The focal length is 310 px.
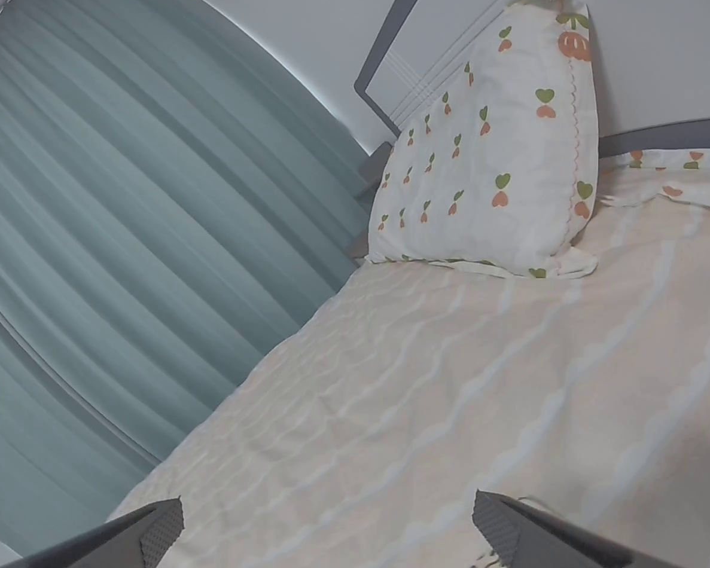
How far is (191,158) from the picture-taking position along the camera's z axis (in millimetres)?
1120

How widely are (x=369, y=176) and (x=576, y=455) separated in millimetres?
1146

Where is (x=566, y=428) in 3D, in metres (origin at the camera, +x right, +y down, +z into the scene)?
(0.148, 0.090, 0.177)

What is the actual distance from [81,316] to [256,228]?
867 millimetres

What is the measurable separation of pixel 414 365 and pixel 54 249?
1512mm

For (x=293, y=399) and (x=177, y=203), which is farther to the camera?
(x=177, y=203)

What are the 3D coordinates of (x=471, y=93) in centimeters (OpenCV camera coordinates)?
(18.3, -30.2, 45.4)

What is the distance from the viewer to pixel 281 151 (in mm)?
1221

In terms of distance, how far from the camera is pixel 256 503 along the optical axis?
1.128ft

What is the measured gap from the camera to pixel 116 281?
1071 millimetres

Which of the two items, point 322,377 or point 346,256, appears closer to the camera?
point 322,377

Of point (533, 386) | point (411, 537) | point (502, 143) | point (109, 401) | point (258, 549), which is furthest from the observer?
point (109, 401)

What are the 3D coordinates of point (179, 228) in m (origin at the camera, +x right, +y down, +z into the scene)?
(-0.682, -0.243, 1.128)

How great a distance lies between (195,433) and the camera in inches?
34.92

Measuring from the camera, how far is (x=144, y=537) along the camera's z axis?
50 millimetres

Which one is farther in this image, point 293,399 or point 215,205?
point 215,205

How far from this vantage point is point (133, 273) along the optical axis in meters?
1.088

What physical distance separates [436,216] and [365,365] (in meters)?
0.273

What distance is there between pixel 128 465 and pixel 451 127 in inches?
70.41

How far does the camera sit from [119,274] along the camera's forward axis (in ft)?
3.520

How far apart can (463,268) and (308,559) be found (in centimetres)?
44.1

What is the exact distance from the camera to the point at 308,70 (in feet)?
3.466

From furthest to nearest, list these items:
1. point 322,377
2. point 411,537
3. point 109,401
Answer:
point 109,401
point 322,377
point 411,537
